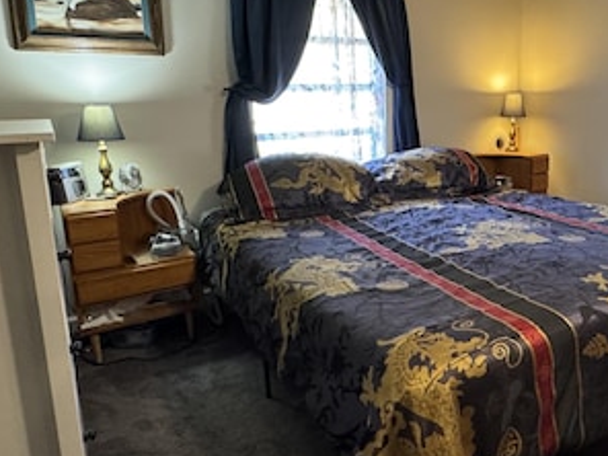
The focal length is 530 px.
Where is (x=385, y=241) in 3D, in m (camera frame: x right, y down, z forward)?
(0.41, 0.06, 2.46)

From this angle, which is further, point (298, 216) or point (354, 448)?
point (298, 216)

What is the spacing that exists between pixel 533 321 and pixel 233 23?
265cm

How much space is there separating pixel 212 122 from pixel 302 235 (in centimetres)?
120

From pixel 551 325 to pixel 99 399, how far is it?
2.02 meters

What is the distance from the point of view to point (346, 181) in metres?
3.11

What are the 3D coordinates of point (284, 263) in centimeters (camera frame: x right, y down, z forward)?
(-5, 14, 225)

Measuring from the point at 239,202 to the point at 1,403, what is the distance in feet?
6.31

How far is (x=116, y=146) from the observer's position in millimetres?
3289

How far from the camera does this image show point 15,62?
3.04 meters

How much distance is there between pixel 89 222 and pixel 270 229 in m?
0.83

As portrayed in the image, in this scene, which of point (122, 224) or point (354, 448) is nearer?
point (354, 448)

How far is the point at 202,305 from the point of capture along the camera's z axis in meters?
3.13

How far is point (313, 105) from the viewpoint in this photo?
3.68 metres

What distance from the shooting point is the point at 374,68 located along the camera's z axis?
3810 mm

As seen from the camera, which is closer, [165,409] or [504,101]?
[165,409]

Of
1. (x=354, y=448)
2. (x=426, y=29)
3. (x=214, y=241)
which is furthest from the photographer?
(x=426, y=29)

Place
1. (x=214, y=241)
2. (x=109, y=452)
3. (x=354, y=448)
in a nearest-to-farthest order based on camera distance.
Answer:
(x=354, y=448), (x=109, y=452), (x=214, y=241)

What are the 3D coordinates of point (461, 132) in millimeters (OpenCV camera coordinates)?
(1347, -812, 4217)

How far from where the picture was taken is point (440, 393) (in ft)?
4.31

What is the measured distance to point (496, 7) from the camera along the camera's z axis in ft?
13.4

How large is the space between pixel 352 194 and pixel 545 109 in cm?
220

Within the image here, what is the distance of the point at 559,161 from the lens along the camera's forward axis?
160 inches
